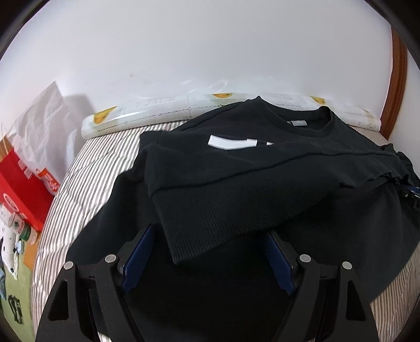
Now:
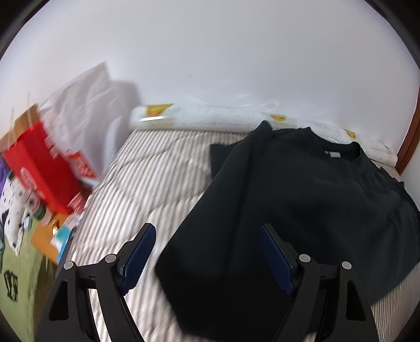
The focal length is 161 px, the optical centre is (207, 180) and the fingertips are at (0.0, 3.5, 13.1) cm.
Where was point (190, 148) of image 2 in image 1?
[133, 145]
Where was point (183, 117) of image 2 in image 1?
[124, 116]
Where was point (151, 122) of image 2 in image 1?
[97, 128]
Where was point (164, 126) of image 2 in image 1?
[110, 129]
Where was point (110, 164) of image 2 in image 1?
[65, 175]
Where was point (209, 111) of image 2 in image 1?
[148, 104]
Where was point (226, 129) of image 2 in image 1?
[167, 119]
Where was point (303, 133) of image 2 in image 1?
[252, 104]
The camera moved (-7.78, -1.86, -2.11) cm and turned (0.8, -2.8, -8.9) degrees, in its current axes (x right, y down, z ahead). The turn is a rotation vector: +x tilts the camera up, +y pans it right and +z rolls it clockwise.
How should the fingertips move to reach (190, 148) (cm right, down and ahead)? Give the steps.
Match in image 1: (133, 145)
Lens distortion: too large to triangulate
Depth by eye ≈ 27.2 cm
Right of the camera = (x − centre x) × depth ÷ focal length = (190 − 207) × 27.2 ÷ 161 = -2.9 cm
Down from the camera = (y − centre y) × depth ÷ focal length = (148 − 180) × 27.2 ÷ 161 = -5.4 cm
From the fingertips = (right, down, depth) − fingertips = (-2.9, -5.4, 27.2) − (0.0, 3.5, 13.1) = (-2.9, -8.9, 14.1) cm
Between the fingers? no
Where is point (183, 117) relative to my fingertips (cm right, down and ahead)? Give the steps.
Match in image 1: (124, 116)
Lens distortion: too large to triangulate
Depth by eye ≈ 28.7 cm
Right of the camera ≈ -4.6 cm
Down from the camera ≈ -12.0 cm
From the fingertips = (right, down, depth) − fingertips = (-4.6, -12.0, 28.7) − (0.0, 3.5, 13.1) = (-4.6, -15.5, 15.6) cm
Between the fingers? no
